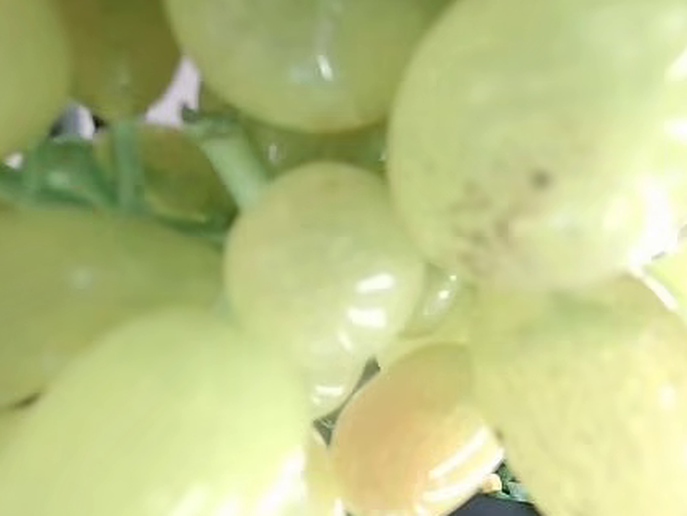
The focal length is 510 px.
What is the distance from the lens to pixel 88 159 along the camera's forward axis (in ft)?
0.262

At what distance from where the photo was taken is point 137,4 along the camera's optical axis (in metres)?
0.075

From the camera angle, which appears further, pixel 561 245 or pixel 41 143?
pixel 41 143

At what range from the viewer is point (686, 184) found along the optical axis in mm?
54

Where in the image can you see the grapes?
[322, 262]

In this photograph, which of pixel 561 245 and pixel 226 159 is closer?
pixel 561 245

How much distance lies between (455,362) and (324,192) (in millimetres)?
47

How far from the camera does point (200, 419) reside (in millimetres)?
65

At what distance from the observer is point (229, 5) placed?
66 millimetres

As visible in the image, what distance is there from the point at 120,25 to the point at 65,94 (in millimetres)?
12

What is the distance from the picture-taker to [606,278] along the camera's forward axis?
6.3 cm

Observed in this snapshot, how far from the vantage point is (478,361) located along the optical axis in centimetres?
8.4

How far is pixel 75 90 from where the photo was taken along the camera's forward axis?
7.7 centimetres

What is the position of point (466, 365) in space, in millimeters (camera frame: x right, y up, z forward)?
(24, -21, 95)

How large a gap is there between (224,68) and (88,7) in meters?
0.020

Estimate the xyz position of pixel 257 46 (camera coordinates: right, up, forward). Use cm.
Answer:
(-1.1, 2.7, 6.6)

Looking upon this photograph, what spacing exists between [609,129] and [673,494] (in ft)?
0.178
